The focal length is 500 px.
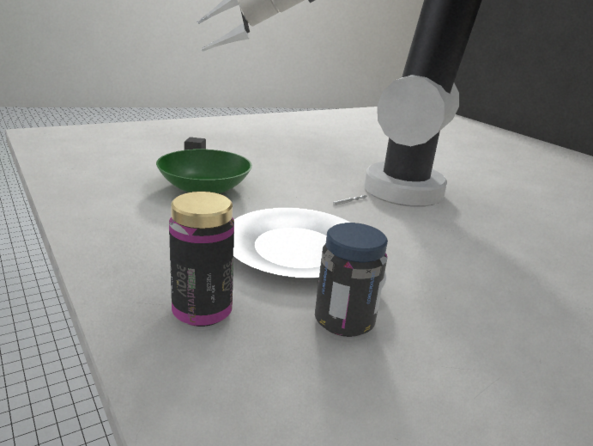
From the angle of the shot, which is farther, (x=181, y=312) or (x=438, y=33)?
(x=438, y=33)

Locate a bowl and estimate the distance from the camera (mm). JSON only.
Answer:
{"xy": [203, 169], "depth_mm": 884}

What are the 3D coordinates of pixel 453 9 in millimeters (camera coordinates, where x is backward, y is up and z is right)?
(-727, 308, 227)

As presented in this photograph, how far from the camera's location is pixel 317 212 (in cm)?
74.3

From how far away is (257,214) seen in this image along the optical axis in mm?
723

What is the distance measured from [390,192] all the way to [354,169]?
17.0 centimetres

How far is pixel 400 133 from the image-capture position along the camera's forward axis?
806 millimetres

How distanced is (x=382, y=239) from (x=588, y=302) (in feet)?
1.015

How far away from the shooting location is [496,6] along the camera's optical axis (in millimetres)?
1386

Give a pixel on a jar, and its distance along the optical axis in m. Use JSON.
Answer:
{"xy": [351, 278], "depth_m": 0.470}

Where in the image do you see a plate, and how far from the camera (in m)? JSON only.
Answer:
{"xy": [283, 240], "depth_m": 0.680}

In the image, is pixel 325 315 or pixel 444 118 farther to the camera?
pixel 444 118

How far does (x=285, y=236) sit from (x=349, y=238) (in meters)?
0.222

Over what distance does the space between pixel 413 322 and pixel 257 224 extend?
10.51 inches

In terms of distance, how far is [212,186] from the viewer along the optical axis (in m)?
0.770

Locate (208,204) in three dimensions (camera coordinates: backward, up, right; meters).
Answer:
(-0.468, 0.018, -0.083)

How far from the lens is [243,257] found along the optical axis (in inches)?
23.86

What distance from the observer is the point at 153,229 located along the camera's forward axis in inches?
26.96

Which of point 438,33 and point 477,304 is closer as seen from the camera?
point 477,304

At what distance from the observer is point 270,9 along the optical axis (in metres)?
0.930
